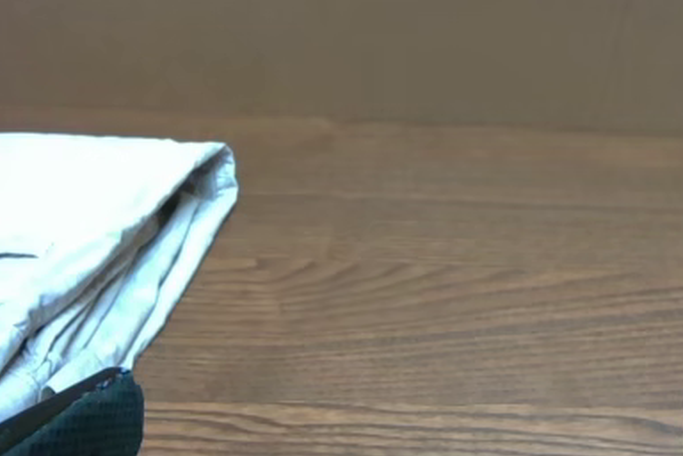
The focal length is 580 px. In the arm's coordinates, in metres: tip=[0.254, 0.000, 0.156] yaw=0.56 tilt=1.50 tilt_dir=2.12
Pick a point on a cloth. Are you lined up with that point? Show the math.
Cloth: pixel (32, 234)
Going straight down, the gripper lands: below the image
Offset right in the image ≈ -0.215 m
Offset up in the image ≈ 0.210 m
Image right, in the arm's axes = (cos(yaw), sin(yaw)) = (cos(0.56), sin(0.56)) = (0.847, 0.531)
Image up, in the arm's axes = (-sin(yaw), cos(yaw)) = (-0.531, 0.847)
Move = offset right × image right + offset up × image up = -0.215 × (0.847, 0.531) + 0.210 × (-0.531, 0.847) = (-0.294, 0.064) m
Goal = tip + move = (0.254, 0.000) + (-0.294, 0.064) = (-0.040, 0.064) m
Length of the move = √((-0.294)² + 0.064²) = 0.301 m
Lined up (within 0.02 m)? 0.301 ≥ 0.02, so no
